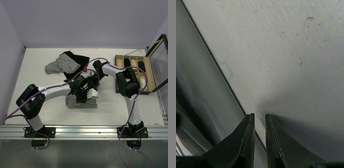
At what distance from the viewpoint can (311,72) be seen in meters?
0.11

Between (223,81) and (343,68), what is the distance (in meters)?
0.10

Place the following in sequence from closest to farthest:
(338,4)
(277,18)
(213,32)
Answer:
(338,4) < (277,18) < (213,32)

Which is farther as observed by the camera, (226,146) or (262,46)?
(262,46)

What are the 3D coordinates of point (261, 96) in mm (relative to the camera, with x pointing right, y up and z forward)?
(1, -8, 149)

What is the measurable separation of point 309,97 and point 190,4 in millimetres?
111

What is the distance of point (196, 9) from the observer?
160 millimetres

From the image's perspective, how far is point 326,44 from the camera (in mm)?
100

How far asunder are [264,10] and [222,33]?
4.4cm

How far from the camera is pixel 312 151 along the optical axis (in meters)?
0.14

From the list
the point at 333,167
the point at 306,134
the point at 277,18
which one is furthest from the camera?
the point at 306,134

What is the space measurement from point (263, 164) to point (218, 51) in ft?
0.32

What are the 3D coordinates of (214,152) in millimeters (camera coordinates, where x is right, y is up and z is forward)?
(-17, -25, 83)

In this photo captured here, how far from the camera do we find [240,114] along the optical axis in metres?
0.17

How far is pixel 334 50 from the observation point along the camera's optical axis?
9.8cm

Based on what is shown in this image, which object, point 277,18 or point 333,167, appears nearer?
point 333,167

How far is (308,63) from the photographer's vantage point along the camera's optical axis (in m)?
0.11

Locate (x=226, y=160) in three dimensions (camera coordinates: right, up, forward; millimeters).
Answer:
(-11, -25, 73)

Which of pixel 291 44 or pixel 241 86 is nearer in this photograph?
pixel 291 44

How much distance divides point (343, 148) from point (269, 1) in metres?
0.09

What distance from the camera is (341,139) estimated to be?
0.12m

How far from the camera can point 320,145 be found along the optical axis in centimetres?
12.9

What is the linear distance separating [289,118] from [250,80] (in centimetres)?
3.6
